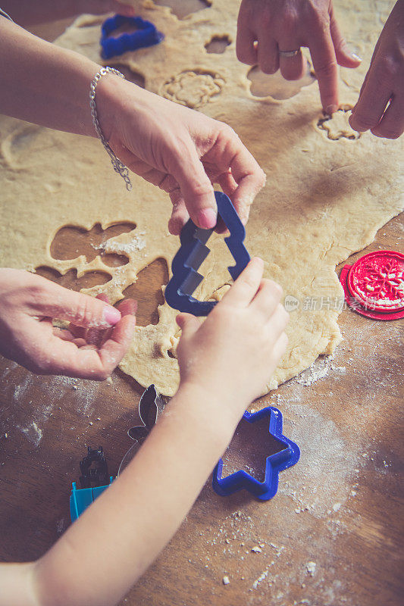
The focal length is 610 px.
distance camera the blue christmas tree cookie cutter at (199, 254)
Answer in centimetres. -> 33.9 cm, roughly.
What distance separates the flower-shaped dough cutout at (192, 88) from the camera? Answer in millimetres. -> That's 520 mm.
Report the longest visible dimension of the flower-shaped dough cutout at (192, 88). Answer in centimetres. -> Probably 5.4 cm.
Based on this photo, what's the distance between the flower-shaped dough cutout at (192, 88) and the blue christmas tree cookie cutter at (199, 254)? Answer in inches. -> Somewhere around 9.4 in.
